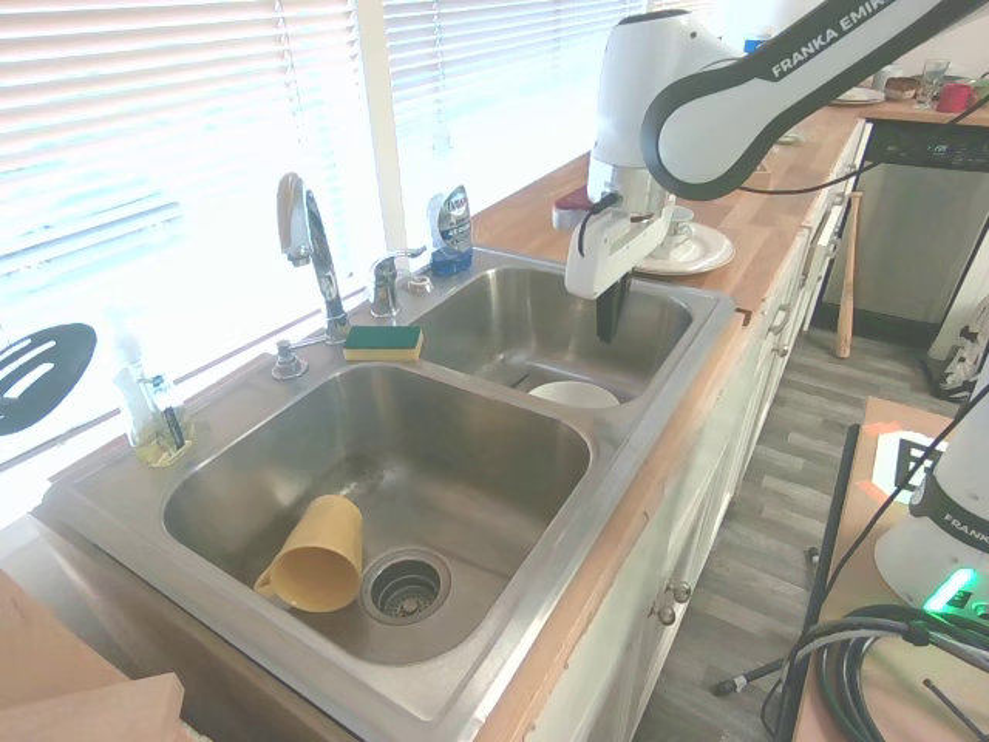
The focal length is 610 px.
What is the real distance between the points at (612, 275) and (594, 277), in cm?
4.6
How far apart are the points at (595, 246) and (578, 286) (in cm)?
4.7
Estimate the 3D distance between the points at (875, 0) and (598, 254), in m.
0.283
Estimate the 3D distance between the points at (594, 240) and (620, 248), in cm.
5.7
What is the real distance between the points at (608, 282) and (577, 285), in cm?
4.1
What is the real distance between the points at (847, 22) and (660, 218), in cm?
31.3
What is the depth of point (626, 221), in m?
0.639
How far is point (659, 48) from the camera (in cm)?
54.6
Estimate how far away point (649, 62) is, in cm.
55.2
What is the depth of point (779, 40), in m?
0.442
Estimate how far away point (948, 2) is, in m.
0.398
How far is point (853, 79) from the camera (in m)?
0.435
